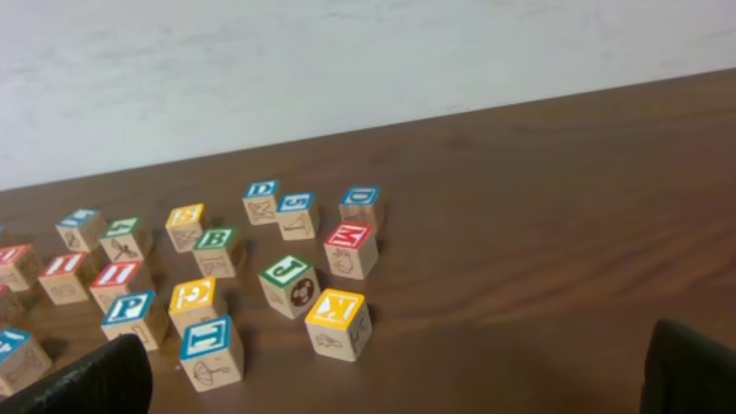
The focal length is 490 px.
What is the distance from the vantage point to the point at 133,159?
63.6cm

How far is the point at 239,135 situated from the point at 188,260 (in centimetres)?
23.0

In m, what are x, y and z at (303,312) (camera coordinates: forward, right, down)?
(0.356, -0.046, 0.075)

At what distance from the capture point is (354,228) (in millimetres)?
380

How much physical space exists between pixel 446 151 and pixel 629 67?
0.270 meters

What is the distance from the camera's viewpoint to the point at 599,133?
508 millimetres

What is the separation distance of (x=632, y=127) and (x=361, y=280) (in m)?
0.343

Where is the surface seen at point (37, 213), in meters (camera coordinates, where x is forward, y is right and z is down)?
(0.574, -0.380, 0.008)

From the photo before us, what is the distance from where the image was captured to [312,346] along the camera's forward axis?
1.075 ft

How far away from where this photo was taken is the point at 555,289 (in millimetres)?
331

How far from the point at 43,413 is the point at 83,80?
0.613 meters

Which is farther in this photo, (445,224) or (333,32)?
(333,32)

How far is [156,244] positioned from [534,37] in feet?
1.547

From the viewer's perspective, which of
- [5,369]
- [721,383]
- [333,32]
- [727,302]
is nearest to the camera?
[721,383]

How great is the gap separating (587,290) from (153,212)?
1.410 ft

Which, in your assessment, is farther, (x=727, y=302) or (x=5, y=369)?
(x=5, y=369)

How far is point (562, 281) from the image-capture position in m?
0.336

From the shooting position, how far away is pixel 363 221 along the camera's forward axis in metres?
0.418

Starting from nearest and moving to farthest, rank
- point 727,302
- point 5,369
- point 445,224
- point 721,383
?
point 721,383
point 727,302
point 5,369
point 445,224

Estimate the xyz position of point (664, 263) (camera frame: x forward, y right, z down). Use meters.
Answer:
(0.332, 0.206, 0.039)

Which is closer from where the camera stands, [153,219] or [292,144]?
[153,219]

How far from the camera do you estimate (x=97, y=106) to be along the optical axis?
59.7cm

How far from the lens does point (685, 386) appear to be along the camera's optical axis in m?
0.081
